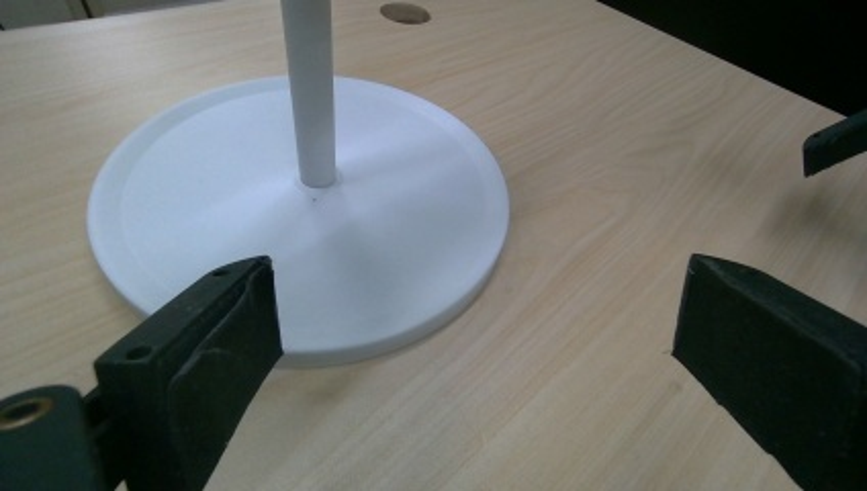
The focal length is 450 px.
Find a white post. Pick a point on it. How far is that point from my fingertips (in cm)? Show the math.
Where the fingertips would meet: pixel (471, 275), depth: about 11.4 cm
White post: pixel (320, 97), depth: about 19.5 cm
Ahead = object depth - fingertip depth = 19.5 - 11.4 = 8.1 cm
Right of the fingertips: about -6.0 cm
Down from the fingertips: about -7.3 cm
Distance = sqrt(ahead^2 + right^2 + down^2) = sqrt(8.1^2 + (-6.0)^2 + (-7.3)^2) = 12.4 cm
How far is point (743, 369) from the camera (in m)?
0.076
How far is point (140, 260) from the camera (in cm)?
18.9
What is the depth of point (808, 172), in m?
0.264
